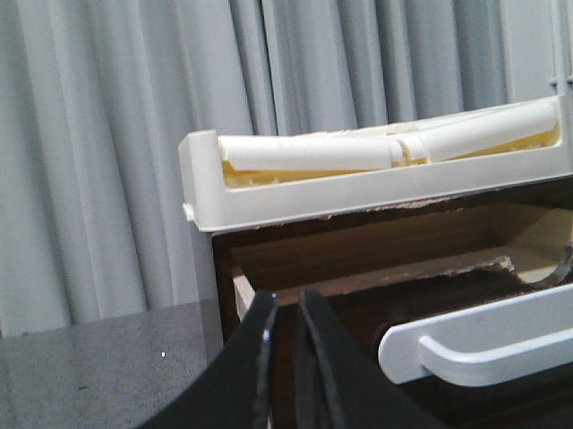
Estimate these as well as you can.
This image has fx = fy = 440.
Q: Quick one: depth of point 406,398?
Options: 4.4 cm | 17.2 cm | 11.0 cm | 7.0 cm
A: 7.0 cm
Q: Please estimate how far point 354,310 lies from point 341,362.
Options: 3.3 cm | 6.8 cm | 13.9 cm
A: 13.9 cm
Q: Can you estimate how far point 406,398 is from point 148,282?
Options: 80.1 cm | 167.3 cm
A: 80.1 cm
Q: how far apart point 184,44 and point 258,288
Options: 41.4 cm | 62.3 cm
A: 62.3 cm
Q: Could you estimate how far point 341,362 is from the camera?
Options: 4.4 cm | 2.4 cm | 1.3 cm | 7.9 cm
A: 7.9 cm
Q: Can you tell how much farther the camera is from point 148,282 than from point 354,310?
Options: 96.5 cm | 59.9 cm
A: 59.9 cm
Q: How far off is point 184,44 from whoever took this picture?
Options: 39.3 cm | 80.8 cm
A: 80.8 cm
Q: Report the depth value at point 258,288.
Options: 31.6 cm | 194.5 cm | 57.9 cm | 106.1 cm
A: 31.6 cm
